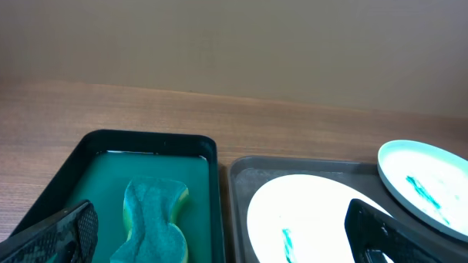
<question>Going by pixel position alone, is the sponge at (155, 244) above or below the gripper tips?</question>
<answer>below</answer>
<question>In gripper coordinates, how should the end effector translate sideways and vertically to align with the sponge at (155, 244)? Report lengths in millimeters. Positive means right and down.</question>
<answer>[-60, 124]</answer>
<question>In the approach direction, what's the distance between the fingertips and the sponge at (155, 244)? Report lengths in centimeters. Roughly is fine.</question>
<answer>8</answer>
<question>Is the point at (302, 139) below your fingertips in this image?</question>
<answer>no</answer>
